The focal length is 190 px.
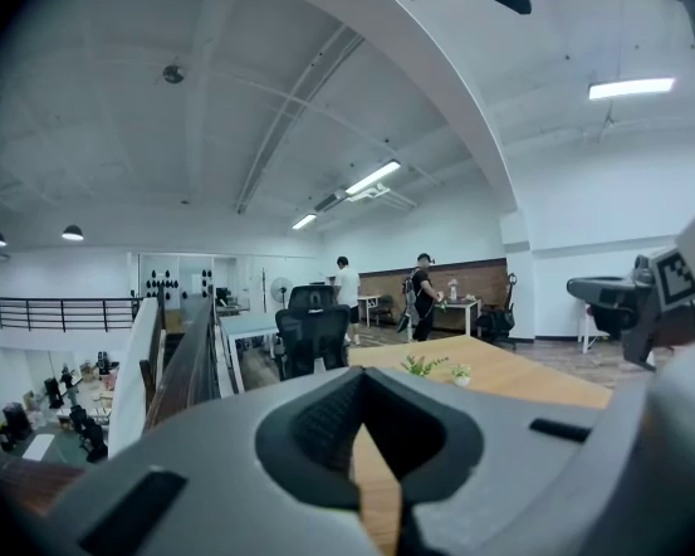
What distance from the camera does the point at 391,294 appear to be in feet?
15.257

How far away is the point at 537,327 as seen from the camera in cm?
218.8

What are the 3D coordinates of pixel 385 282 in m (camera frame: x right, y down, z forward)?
(0.967, 0.116, 4.801)

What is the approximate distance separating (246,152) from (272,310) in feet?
13.018

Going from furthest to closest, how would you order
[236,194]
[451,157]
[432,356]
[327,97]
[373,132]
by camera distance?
1. [236,194]
2. [451,157]
3. [373,132]
4. [327,97]
5. [432,356]

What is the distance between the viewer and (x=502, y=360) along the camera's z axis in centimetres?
65.7

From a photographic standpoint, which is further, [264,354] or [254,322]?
[264,354]

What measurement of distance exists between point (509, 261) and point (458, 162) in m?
2.012

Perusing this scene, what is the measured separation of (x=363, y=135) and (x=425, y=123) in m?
1.007

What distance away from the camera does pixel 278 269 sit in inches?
210.22

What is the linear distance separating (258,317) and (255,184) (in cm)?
274.0

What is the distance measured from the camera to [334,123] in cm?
227.0

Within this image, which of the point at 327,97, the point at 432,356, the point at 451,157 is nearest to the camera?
the point at 432,356

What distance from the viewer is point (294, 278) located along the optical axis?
18.116ft

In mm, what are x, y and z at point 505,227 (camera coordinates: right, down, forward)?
(2474, -800, 2338)

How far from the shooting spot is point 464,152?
253.1cm

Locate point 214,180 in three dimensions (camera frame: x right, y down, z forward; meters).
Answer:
(-2.909, -2.058, 3.412)

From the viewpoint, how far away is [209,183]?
3.450m

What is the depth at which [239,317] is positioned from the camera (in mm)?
2368

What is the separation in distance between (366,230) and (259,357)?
395.4 centimetres

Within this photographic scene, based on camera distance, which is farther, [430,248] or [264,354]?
[430,248]

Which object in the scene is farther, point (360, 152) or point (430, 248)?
point (430, 248)

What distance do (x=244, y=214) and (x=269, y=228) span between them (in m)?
0.798
